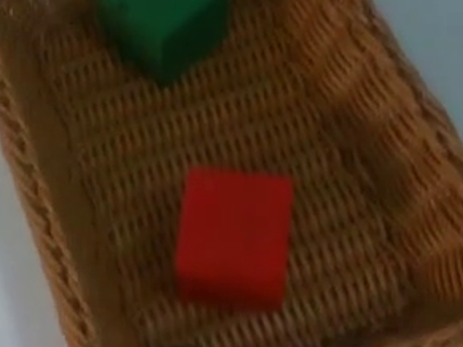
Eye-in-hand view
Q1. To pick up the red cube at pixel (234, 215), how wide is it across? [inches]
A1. About 1.9 inches.

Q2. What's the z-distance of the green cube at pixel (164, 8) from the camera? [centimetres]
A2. About 49.5 centimetres.

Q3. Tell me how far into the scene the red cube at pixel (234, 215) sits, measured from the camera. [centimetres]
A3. About 43.7 centimetres.

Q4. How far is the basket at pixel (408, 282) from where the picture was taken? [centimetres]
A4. About 46.9 centimetres.

